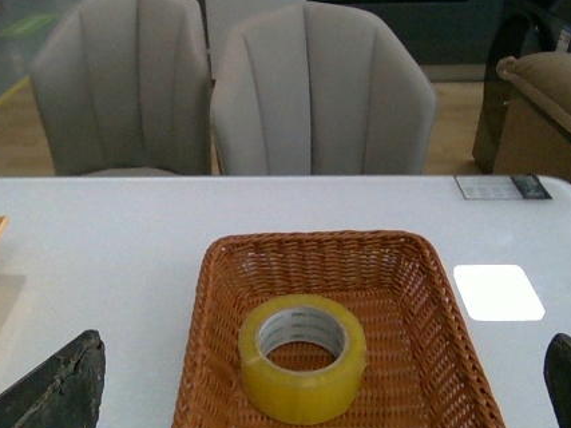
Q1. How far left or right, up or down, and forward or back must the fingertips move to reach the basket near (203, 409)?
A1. About 7.0 cm to the left, 27.0 cm down and 21.9 cm forward.

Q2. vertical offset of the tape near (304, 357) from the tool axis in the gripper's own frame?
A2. The gripper's vertical error to the tape near (304, 357), expressed in its own frame, is 29.9 cm down.

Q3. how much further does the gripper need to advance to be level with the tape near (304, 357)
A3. I'd say 30.9 cm.

